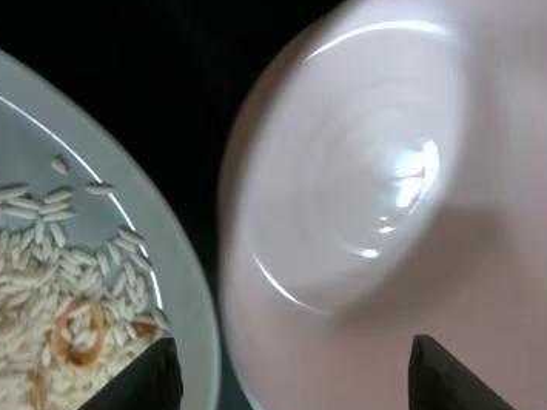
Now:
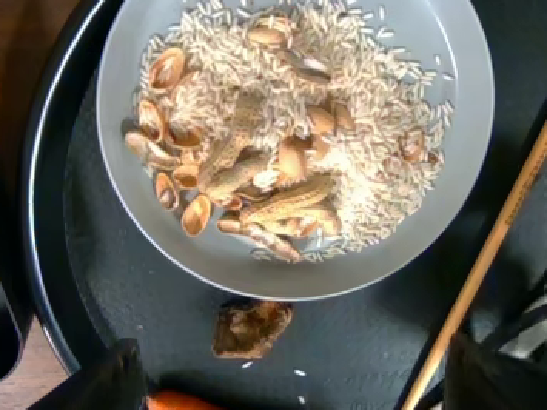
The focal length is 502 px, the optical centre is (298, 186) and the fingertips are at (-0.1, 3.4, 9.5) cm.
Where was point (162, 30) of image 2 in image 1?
out of view
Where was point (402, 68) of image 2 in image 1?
out of view
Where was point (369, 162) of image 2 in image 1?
out of view
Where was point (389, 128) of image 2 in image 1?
[5, 338]
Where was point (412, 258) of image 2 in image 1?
out of view
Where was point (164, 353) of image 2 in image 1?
out of view
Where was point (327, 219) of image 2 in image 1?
out of view
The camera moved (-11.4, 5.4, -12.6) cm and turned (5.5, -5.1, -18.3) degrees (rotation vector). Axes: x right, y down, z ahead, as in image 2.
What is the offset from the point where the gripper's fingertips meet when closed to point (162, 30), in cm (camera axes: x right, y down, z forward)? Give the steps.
In image 1: out of view, so can't triangulate
Depth ≈ 22.7 cm
Right of the camera = (x - centre x) * depth / focal length = (162 - 298) * 22.7 / 502 = -6.1 cm
Down from the camera = (y - centre y) * depth / focal length = (30 - 186) * 22.7 / 502 = -7.1 cm
From the fingertips = (right, down, depth) - fingertips = (-6.1, -7.1, 22.7) - (-0.1, 3.4, 9.5) = (-6.0, -10.5, 13.2) cm
Between the fingers? no
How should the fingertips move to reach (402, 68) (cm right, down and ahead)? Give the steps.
In image 1: out of view, so can't triangulate
Depth ≈ 24.7 cm
Right of the camera = (x - centre x) * depth / focal length = (402 - 298) * 24.7 / 502 = 5.1 cm
Down from the camera = (y - centre y) * depth / focal length = (68 - 186) * 24.7 / 502 = -5.8 cm
From the fingertips = (right, down, depth) - fingertips = (5.1, -5.8, 24.7) - (-0.1, 3.4, 9.5) = (5.2, -9.2, 15.2) cm
Between the fingers? no
